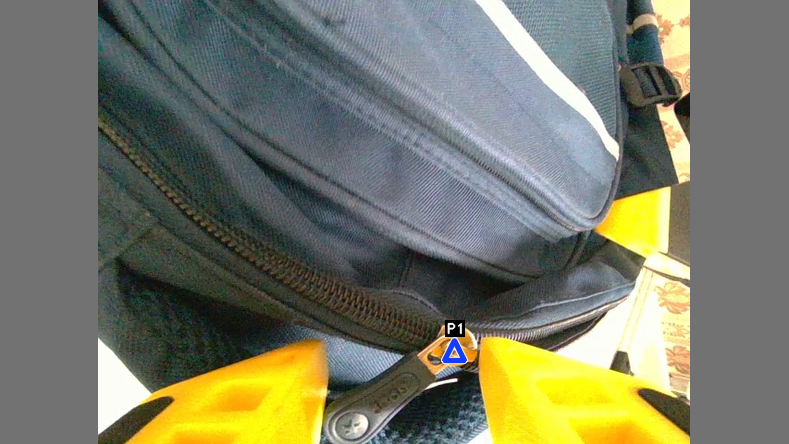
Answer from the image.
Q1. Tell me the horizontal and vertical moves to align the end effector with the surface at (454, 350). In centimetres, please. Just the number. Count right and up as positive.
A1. (1.3, 0.2)

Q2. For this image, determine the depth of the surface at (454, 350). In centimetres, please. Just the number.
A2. 9.2

